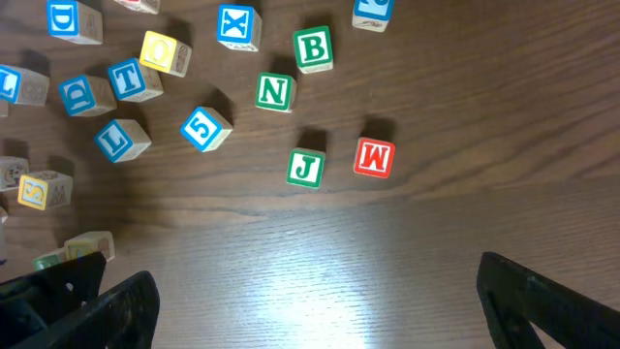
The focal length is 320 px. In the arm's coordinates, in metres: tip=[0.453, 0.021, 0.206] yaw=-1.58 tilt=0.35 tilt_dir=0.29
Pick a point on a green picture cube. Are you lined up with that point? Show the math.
Green picture cube: pixel (311, 39)
Going straight down, the gripper lands at: (330, 188)
Gap right in the image: about -0.017 m
Gap up in the image: about 0.129 m
Image right, in the arm's axes = (cos(yaw), sin(yaw)) = (cos(-1.58), sin(-1.58)) = (-0.009, -1.000)
Image up, in the arm's axes = (-sin(yaw), cos(yaw)) = (1.000, -0.009)
Move = gap right * image right + gap up * image up = -0.017 * (-0.009, -1.000) + 0.129 * (1.000, -0.009) = (0.129, 0.016) m
New position = tip + move = (0.453, 0.021) + (0.129, 0.016) = (0.582, 0.037) m
Length of the move = sqrt(0.129^2 + 0.016^2) = 0.130 m
Lined up (within 0.02 m)? 0.130 >= 0.02, so no
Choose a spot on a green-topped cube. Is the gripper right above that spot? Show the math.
Green-topped cube: pixel (276, 87)
Going straight down, the gripper lands at: (330, 188)
Gap right in the image: about -0.047 m
Gap up in the image: about 0.090 m
Image right, in the arm's axes = (cos(yaw), sin(yaw)) = (cos(-1.58), sin(-1.58)) = (-0.009, -1.000)
Image up, in the arm's axes = (-sin(yaw), cos(yaw)) = (1.000, -0.009)
Move = gap right * image right + gap up * image up = -0.047 * (-0.009, -1.000) + 0.090 * (1.000, -0.009) = (0.090, 0.046) m
New position = tip + move = (0.453, 0.021) + (0.090, 0.046) = (0.543, 0.067) m
Length of the move = sqrt(0.090^2 + 0.046^2) = 0.101 m
Lined up (within 0.02 m)? 0.101 >= 0.02, so no
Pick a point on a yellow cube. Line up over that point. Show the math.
Yellow cube: pixel (167, 53)
Going straight down, the gripper lands at: (330, 188)
Gap right in the image: about -0.144 m
Gap up in the image: about 0.120 m
Image right, in the arm's axes = (cos(yaw), sin(yaw)) = (cos(-1.58), sin(-1.58)) = (-0.009, -1.000)
Image up, in the arm's axes = (-sin(yaw), cos(yaw)) = (1.000, -0.009)
Move = gap right * image right + gap up * image up = -0.144 * (-0.009, -1.000) + 0.120 * (1.000, -0.009) = (0.121, 0.143) m
New position = tip + move = (0.453, 0.021) + (0.121, 0.143) = (0.574, 0.164) m
Length of the move = sqrt(0.121^2 + 0.143^2) = 0.187 m
Lined up to begin with (within 0.02 m)? 0.187 >= 0.02, so no
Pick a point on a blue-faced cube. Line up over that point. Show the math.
Blue-faced cube: pixel (239, 22)
Going straight down, the gripper lands at: (330, 188)
Gap right in the image: about -0.077 m
Gap up in the image: about 0.143 m
Image right, in the arm's axes = (cos(yaw), sin(yaw)) = (cos(-1.58), sin(-1.58)) = (-0.009, -1.000)
Image up, in the arm's axes = (-sin(yaw), cos(yaw)) = (1.000, -0.009)
Move = gap right * image right + gap up * image up = -0.077 * (-0.009, -1.000) + 0.143 * (1.000, -0.009) = (0.144, 0.076) m
New position = tip + move = (0.453, 0.021) + (0.144, 0.076) = (0.597, 0.097) m
Length of the move = sqrt(0.144^2 + 0.076^2) = 0.163 m
Lined up to begin with (within 0.02 m)? 0.163 >= 0.02, so no
